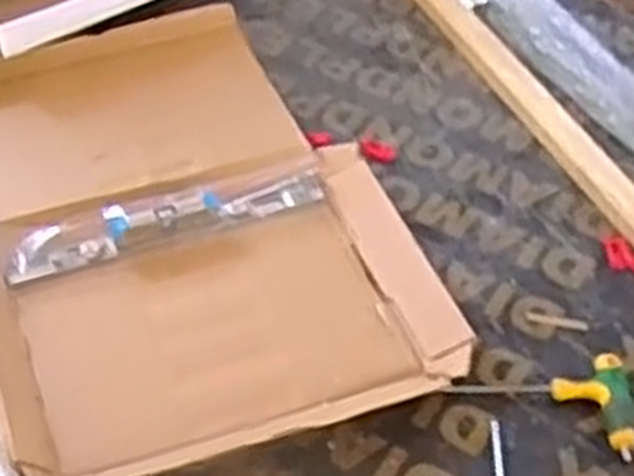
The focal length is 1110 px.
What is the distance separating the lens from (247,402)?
72.3cm

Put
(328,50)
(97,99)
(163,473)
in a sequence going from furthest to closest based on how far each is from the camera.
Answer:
(328,50) → (97,99) → (163,473)

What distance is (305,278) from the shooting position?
2.597ft

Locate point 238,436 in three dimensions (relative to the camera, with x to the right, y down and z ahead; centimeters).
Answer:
(-5.0, 12.7, 70.5)

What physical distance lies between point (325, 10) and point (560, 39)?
20.7 cm

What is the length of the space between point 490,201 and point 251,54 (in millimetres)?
239

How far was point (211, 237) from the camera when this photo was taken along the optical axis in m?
0.821

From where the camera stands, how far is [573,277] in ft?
2.673

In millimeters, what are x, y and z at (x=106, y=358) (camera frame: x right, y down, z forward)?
(-142, 81, 740)

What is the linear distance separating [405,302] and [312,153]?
0.492 feet

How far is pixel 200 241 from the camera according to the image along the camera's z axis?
0.821 m

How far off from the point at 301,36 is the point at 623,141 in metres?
0.288

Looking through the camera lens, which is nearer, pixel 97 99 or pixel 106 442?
pixel 106 442

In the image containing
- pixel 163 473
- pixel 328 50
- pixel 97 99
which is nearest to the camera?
pixel 163 473

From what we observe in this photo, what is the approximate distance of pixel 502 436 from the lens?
714 mm

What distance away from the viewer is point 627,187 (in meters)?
0.844

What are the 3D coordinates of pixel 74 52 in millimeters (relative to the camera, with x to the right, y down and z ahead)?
(-201, -155, 917)

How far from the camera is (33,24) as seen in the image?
3.000ft

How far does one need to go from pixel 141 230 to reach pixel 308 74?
224mm

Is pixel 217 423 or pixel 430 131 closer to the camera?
pixel 217 423

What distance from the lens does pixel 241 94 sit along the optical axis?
90.8 cm

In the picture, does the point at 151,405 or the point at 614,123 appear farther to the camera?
the point at 614,123

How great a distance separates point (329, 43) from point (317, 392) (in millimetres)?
378
